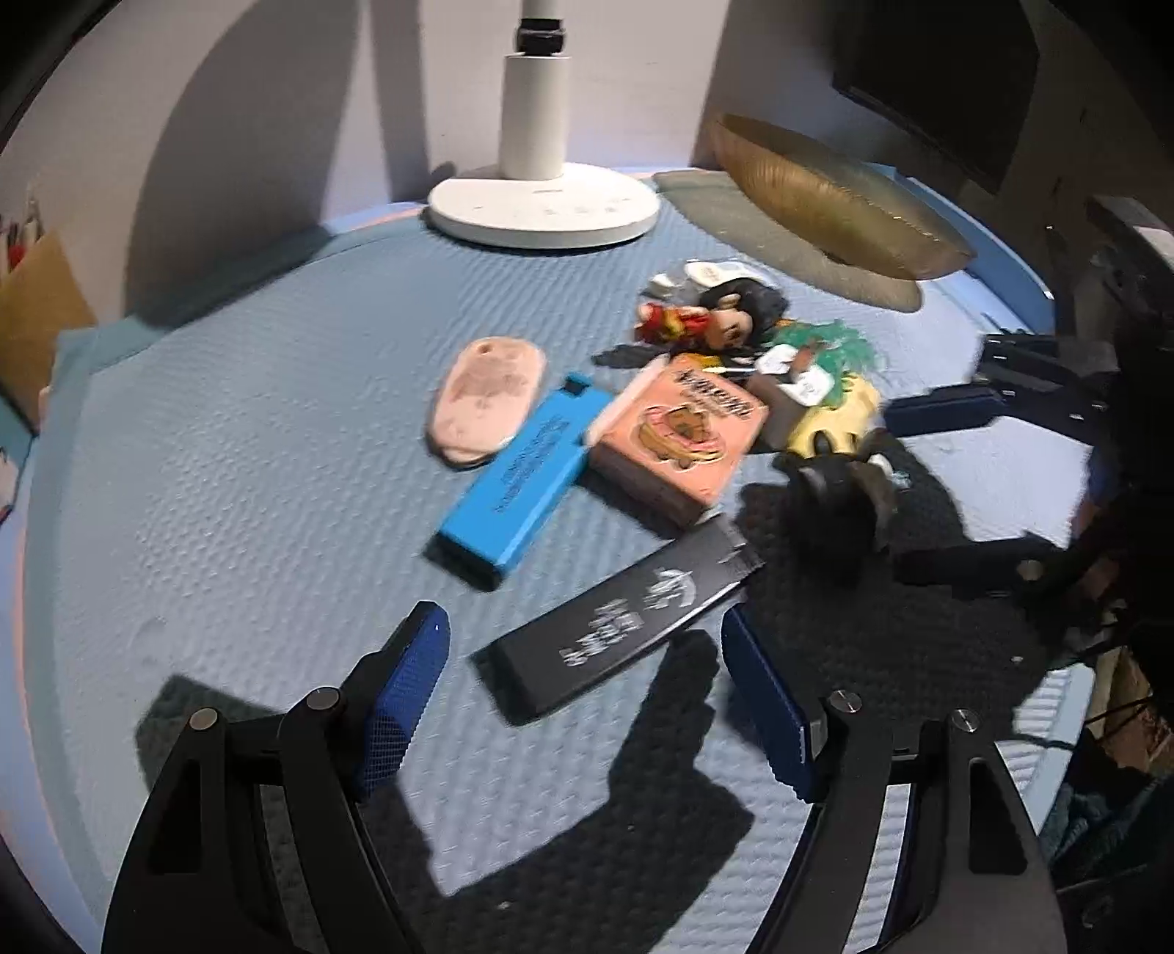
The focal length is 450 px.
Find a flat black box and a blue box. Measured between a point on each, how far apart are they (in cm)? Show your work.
Flat black box: at (624, 624), depth ≈ 11.1 cm
Blue box: at (529, 473), depth ≈ 13.4 cm
Gap across the image ≈ 4.7 cm
Depth gap = 13.4 - 11.1 = 2.3 cm
Distance = √(gap across the image² + depth gap²) = √(4.7² + 2.3²) = 5.2 cm
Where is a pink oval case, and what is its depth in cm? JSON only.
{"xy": [483, 400], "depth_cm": 15.0}
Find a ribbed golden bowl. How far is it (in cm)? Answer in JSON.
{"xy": [829, 197], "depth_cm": 21.4}
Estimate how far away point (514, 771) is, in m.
0.099
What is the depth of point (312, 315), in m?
0.183
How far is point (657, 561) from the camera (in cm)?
12.2
